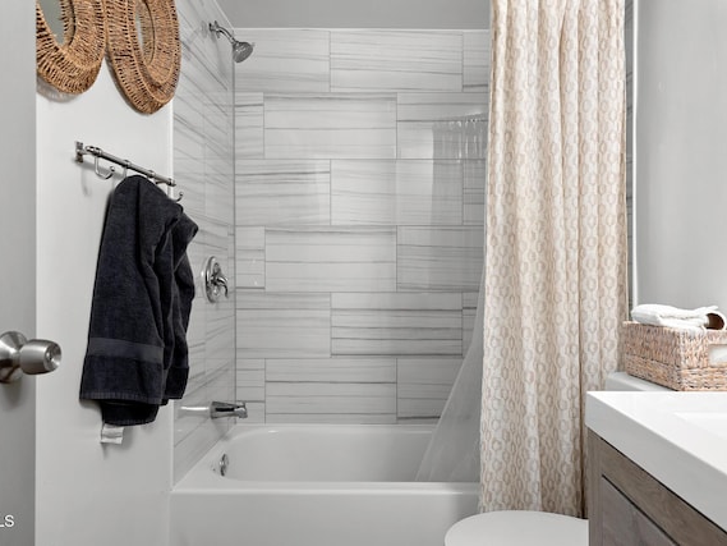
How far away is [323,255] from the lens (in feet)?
8.98

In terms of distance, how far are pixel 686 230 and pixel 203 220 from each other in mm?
1693

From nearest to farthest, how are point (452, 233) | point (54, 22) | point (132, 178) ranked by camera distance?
point (54, 22) → point (132, 178) → point (452, 233)

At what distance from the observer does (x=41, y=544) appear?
1204 mm

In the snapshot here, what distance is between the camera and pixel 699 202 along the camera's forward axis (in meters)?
1.55

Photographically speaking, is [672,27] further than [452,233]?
No

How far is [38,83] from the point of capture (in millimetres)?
1186

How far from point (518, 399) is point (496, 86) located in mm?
964

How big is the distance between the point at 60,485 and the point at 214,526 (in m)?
0.74

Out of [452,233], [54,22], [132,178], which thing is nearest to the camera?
[54,22]

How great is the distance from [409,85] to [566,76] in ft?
3.61

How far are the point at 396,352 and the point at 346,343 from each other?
0.79ft

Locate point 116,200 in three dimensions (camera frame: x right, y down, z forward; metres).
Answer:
(-0.63, -0.19, 1.48)

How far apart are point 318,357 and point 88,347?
1.43 metres

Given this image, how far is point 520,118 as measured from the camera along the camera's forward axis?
67.6 inches

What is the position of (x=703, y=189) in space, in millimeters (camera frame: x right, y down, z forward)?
(930, -227, 1535)

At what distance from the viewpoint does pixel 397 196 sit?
272 cm

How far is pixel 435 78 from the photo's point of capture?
2.71m

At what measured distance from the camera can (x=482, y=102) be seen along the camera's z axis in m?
2.69

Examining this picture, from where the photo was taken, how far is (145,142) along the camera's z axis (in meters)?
1.73

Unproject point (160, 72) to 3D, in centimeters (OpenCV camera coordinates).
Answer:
(-61, -60, 174)

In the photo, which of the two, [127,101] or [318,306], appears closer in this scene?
[127,101]
